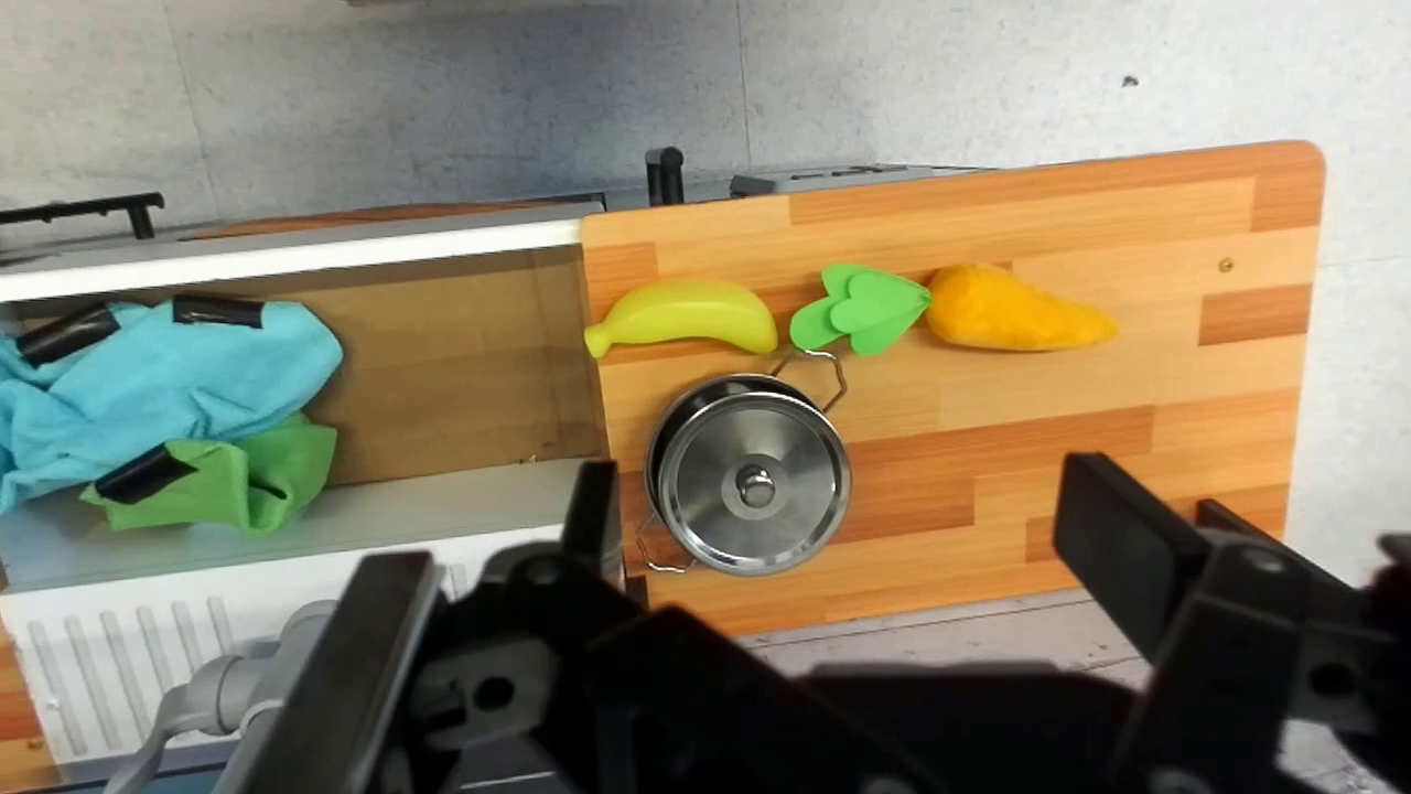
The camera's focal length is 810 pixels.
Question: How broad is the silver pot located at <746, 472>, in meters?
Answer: 0.104 meters

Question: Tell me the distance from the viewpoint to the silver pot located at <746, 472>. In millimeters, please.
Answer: 408 millimeters

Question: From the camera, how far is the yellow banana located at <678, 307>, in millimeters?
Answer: 394 millimeters

